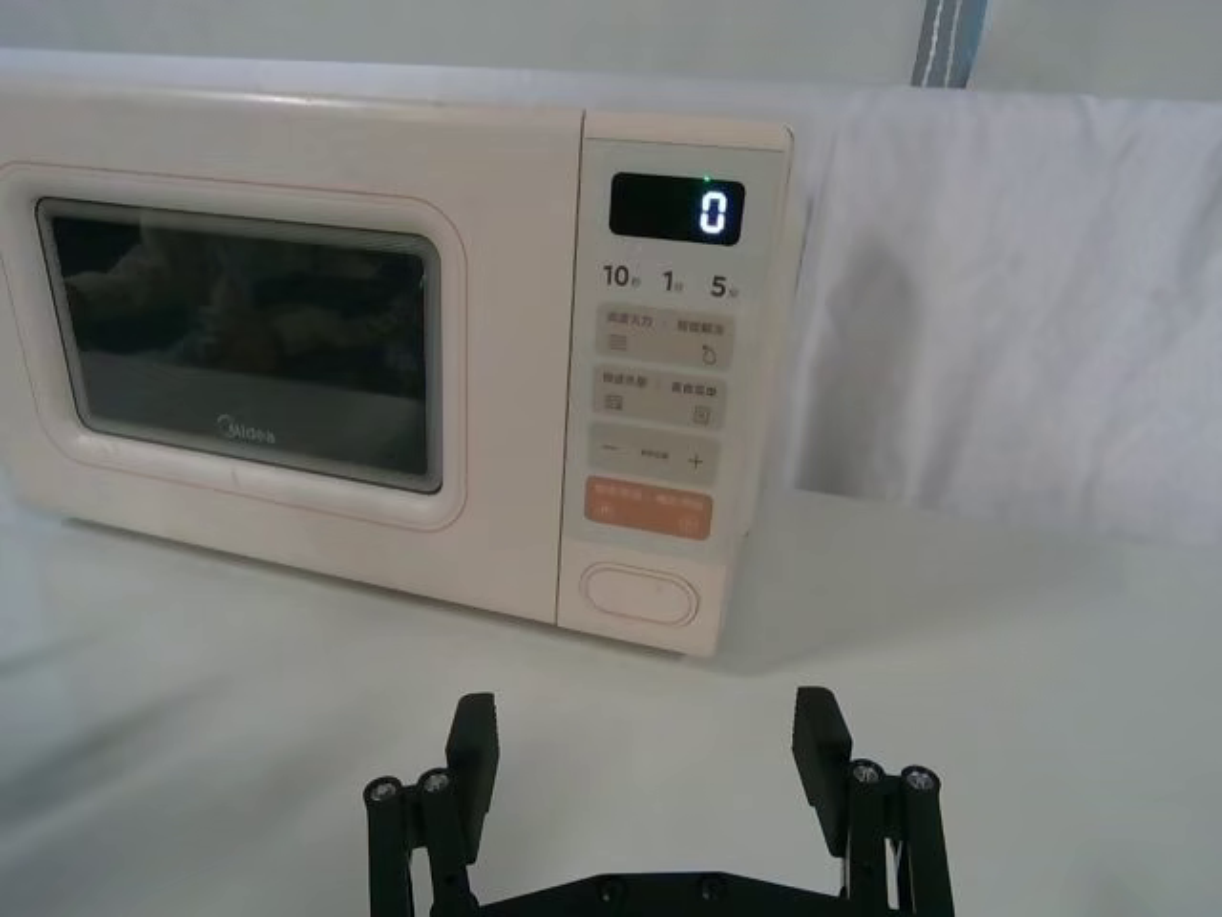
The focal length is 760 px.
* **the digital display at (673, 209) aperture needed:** 2.4 cm
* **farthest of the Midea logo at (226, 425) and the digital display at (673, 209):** The Midea logo
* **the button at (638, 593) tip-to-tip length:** 5.7 cm
